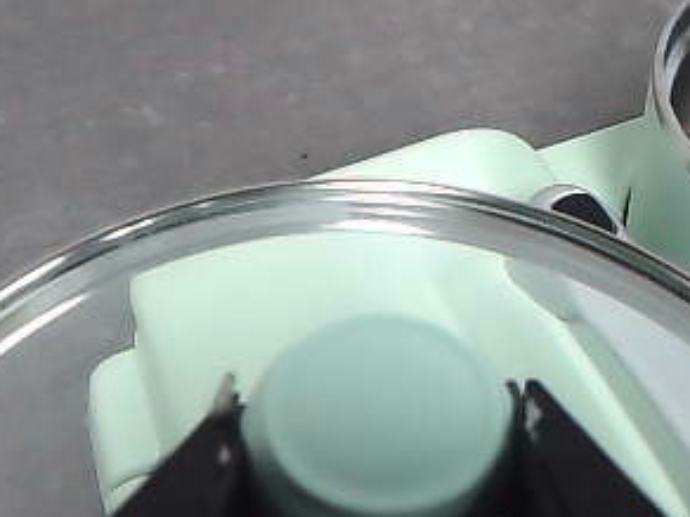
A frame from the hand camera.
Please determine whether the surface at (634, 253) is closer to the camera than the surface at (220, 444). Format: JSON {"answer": false}
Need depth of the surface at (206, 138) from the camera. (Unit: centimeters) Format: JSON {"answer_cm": 54.1}
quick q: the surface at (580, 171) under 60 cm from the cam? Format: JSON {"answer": true}
